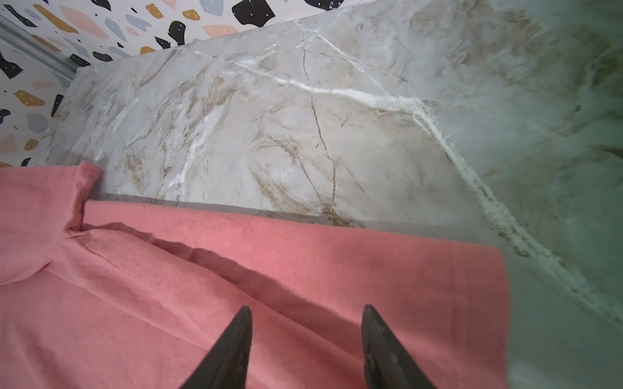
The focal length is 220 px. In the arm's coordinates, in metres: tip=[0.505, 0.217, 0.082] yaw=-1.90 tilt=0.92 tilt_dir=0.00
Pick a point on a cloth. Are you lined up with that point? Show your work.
Cloth: pixel (128, 282)
Spot straight below the gripper: (336, 307)
Error right in the picture ~ -0.199 m
Error up in the picture ~ 0.016 m
Picture right, in the arm's axes = (cos(yaw), sin(yaw)) = (cos(-1.90), sin(-1.90)) = (-0.323, -0.946)
Picture up, in the arm's axes = (-sin(yaw), cos(yaw)) = (0.946, -0.323)
Move = error right * picture right + error up * picture up = -0.199 * (-0.323, -0.946) + 0.016 * (0.946, -0.323) = (0.079, 0.183) m
New position = tip + move = (0.505, 0.217) + (0.079, 0.183) = (0.584, 0.400) m
Length of the move = sqrt(0.079**2 + 0.183**2) = 0.199 m
Lined up (within 0.02 m)? 0.199 >= 0.02, so no
